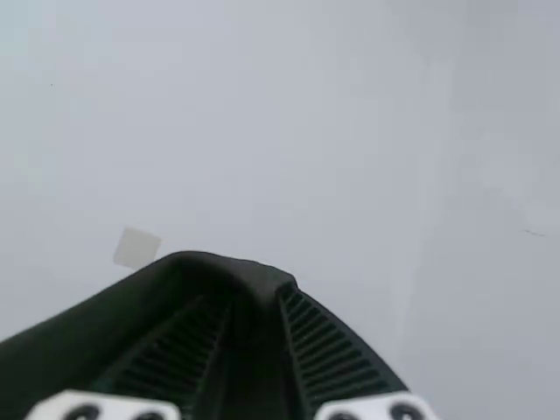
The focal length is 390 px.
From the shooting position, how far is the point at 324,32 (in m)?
0.697

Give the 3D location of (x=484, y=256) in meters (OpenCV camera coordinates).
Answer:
(0.341, 0.081, 0.690)

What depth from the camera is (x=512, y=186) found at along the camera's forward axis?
2.270 feet

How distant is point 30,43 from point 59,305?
15.21 inches

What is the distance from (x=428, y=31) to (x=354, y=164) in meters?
0.288

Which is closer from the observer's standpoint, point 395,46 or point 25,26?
point 25,26

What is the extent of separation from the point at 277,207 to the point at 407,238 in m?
0.257

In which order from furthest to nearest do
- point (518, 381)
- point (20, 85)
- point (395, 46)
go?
point (395, 46)
point (518, 381)
point (20, 85)

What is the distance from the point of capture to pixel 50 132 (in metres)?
0.581

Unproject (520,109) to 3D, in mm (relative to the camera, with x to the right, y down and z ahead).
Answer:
(407, -177, 697)

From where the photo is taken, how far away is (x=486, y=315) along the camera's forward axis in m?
0.678

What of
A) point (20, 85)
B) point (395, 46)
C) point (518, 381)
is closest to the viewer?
point (20, 85)

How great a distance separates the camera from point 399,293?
735mm

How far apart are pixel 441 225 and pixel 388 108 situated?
23.4cm

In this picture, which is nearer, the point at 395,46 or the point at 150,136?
the point at 150,136

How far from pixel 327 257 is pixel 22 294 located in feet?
1.539

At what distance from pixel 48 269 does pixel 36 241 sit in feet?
0.144

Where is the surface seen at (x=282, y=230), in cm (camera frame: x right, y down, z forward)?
(-1.1, 3.5, 68.0)

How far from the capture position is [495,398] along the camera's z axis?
653mm

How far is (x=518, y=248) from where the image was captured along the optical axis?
67.5cm

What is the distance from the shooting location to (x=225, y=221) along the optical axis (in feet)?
2.153

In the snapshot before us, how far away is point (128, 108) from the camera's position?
61.7 centimetres

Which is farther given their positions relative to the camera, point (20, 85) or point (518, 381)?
point (518, 381)
